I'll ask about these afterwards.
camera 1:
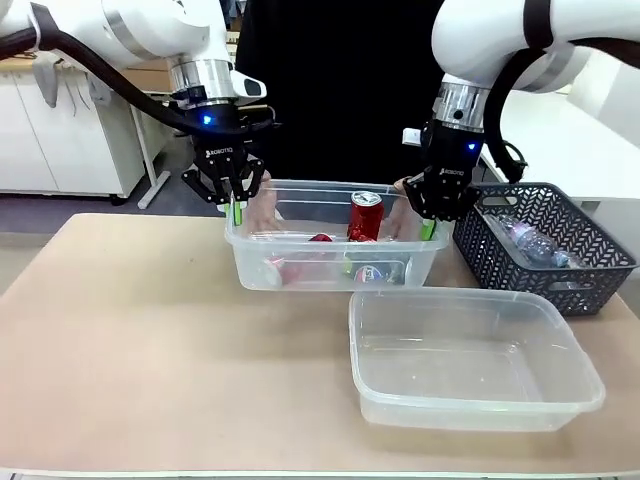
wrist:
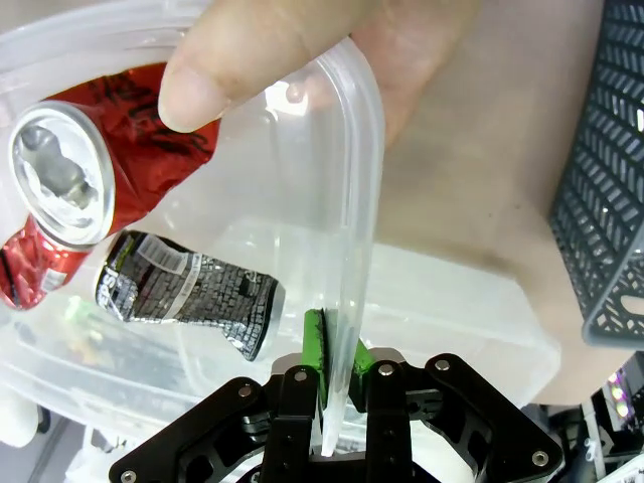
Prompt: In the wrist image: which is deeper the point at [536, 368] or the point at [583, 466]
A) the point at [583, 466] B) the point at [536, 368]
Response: A

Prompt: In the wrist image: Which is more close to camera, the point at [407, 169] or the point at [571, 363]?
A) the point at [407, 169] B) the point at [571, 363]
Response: A

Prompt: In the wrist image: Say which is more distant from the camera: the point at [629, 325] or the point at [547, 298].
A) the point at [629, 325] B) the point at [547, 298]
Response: B

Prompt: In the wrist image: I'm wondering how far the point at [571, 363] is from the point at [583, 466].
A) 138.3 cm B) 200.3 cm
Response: A

